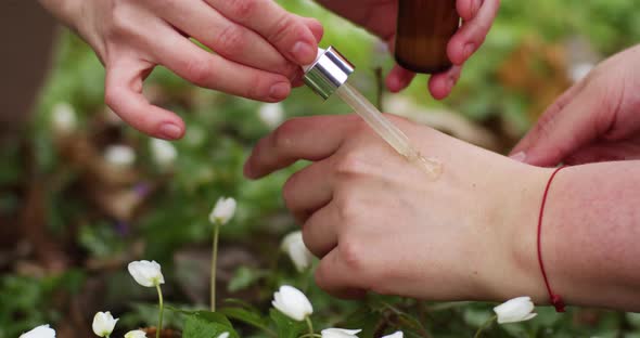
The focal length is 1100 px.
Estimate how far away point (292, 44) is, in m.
0.438
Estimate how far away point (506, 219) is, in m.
0.433
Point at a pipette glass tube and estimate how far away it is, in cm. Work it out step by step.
Pixel: (338, 85)
Endpoints: (316, 62), (437, 177)
Apparent size = √((437 − 316)² + (177 − 62)²) = 167 px
Actual size ≈ 6.9 cm
Distance = focal length × actual size / apparent size = 1100 × 6.9 / 167 = 45.4 cm
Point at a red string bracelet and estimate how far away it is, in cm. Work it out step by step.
Pixel: (551, 295)
Endpoints: (553, 171), (557, 311)
Apparent size = √((557 − 553)² + (311 − 171)²) = 140 px
Actual size ≈ 5.4 cm
Distance = focal length × actual size / apparent size = 1100 × 5.4 / 140 = 42.4 cm
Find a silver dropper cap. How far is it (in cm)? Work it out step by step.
Pixel: (328, 72)
Endpoints: (312, 89), (342, 55)
Apparent size = √((342 − 312)² + (89 − 55)²) = 45 px
Actual size ≈ 1.8 cm
Distance = focal length × actual size / apparent size = 1100 × 1.8 / 45 = 44.0 cm
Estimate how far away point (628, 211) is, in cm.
41.0
